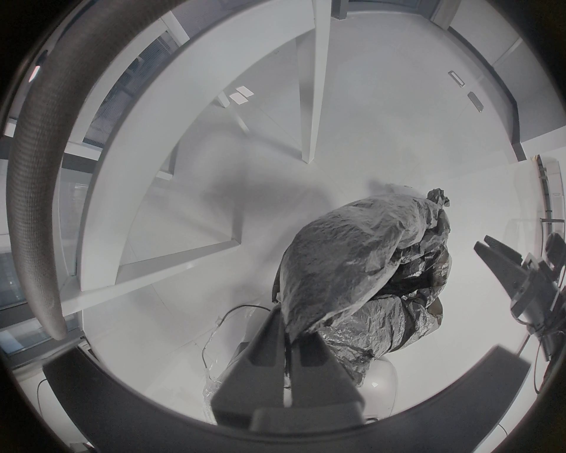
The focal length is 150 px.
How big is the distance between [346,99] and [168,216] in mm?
740

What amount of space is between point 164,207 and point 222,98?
43.7 centimetres

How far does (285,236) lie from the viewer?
43.2 centimetres

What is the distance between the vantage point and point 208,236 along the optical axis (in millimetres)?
461

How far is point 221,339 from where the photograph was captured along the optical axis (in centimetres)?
47.8

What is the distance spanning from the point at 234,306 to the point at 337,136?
2.061 ft

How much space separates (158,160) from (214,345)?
683 mm

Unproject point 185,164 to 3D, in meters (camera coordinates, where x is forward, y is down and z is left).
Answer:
(0.463, -0.224, 0.342)

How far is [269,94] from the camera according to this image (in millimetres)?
419

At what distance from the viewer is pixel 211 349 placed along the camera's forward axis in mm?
489

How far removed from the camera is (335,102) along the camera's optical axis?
39.5 cm

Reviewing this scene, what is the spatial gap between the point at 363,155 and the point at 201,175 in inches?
20.24

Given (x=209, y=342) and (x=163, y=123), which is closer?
(x=163, y=123)

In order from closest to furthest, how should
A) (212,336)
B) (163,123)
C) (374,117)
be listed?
(163,123) < (374,117) < (212,336)

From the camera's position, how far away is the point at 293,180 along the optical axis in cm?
42.3

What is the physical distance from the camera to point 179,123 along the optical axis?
7.4cm

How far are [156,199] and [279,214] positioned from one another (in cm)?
48.8

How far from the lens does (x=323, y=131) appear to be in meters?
0.406

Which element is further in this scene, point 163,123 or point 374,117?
point 374,117

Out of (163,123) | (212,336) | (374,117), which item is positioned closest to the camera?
(163,123)

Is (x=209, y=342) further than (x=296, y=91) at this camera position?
Yes

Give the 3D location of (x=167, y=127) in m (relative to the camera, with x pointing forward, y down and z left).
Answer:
(0.069, -0.061, 0.070)

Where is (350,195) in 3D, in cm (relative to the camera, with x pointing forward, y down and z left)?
(40.5, -9.2, -19.4)
